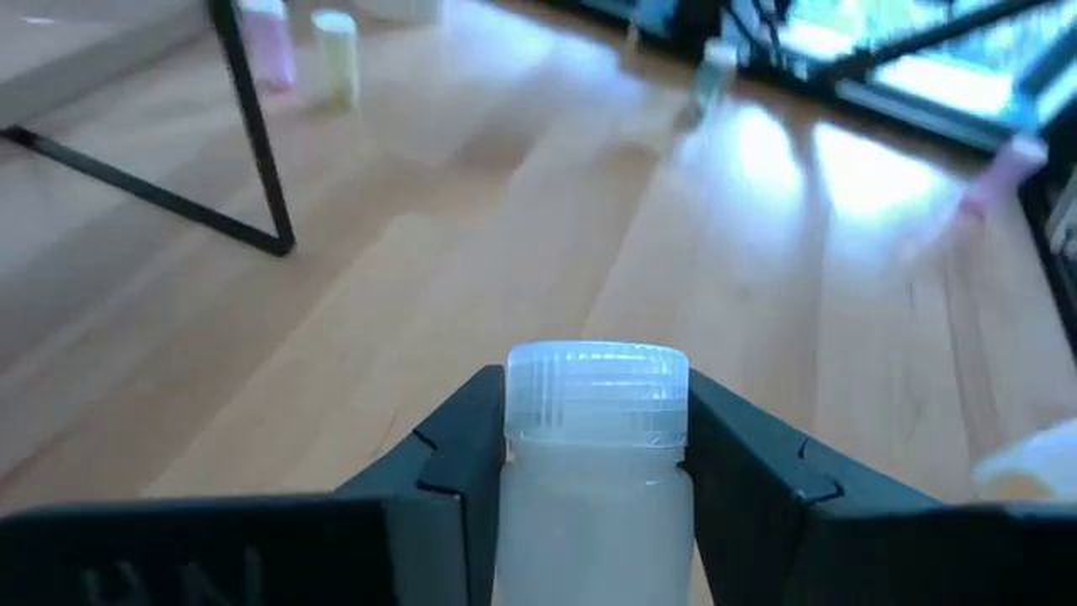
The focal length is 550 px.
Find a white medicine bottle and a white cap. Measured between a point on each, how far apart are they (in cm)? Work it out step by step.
White medicine bottle: pixel (596, 487), depth ≈ 8.3 cm
White cap: pixel (596, 394), depth ≈ 8.5 cm
Gap across the image ≈ 1.4 cm
Depth gap = 8.5 - 8.3 = 0.2 cm
Straight-line distance = √(gap across the image² + depth gap²) = √(1.4² + 0.2²) = 1.4 cm
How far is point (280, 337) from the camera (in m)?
0.286
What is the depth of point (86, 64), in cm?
17.4
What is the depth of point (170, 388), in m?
0.258
